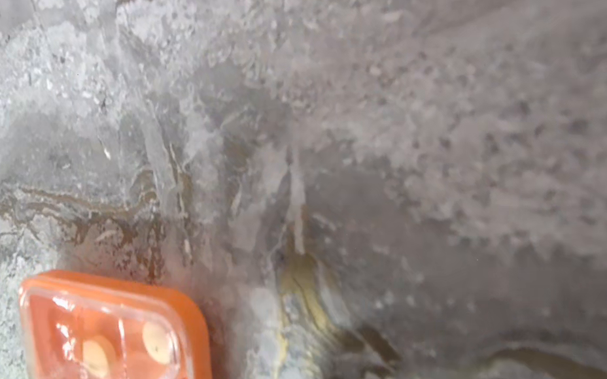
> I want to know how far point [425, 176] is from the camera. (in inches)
Looks like 3.7 inches.
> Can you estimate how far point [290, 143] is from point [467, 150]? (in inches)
Approximately 1.3 inches.
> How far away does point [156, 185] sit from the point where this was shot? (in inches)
Roughly 4.7 inches from the viewpoint.
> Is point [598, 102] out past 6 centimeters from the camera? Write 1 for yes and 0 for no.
1
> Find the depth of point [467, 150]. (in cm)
Around 9.1 centimeters.
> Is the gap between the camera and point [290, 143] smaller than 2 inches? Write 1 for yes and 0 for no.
0
